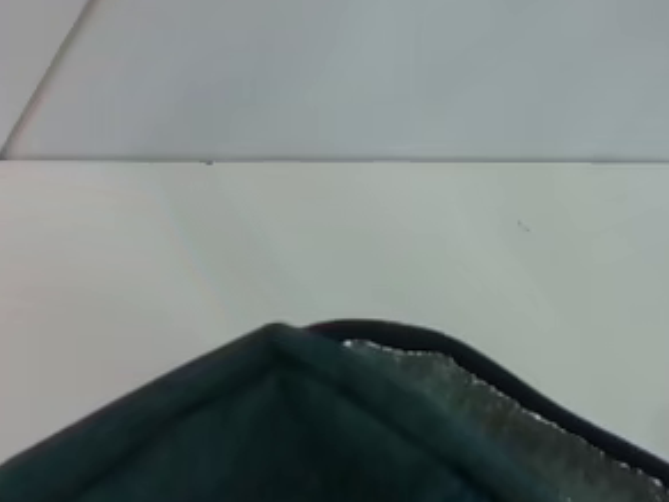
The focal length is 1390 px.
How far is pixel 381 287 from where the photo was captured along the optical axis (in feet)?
1.91

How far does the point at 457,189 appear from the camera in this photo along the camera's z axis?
0.68 meters

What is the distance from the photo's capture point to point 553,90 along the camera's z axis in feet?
2.22

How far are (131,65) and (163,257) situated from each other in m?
0.07

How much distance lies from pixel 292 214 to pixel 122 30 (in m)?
0.13

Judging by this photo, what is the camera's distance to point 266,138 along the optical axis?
57.8 cm

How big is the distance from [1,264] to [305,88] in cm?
15.2

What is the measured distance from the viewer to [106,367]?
0.46 metres

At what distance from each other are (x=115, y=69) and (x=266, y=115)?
3.43 inches

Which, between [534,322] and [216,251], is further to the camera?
[534,322]

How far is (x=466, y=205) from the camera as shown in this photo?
673 millimetres

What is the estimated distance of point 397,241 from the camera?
61.6 cm

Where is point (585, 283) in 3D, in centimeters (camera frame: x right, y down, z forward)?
(12.5, 1.6, 68.8)

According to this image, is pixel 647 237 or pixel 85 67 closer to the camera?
pixel 85 67

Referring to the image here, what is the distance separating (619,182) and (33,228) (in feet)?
1.32

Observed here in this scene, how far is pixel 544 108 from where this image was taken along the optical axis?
27.03 inches

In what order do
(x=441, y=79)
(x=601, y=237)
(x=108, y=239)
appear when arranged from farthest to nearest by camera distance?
(x=601, y=237) > (x=441, y=79) > (x=108, y=239)

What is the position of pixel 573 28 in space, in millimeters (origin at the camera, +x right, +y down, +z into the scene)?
(109, -101, 631)

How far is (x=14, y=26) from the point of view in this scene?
0.45 meters

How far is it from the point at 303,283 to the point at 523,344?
0.12 m

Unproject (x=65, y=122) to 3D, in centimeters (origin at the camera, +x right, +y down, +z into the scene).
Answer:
(-9.4, -4.5, 50.0)

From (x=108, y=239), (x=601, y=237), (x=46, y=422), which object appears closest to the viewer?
(x=46, y=422)

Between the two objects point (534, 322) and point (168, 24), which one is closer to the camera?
point (168, 24)
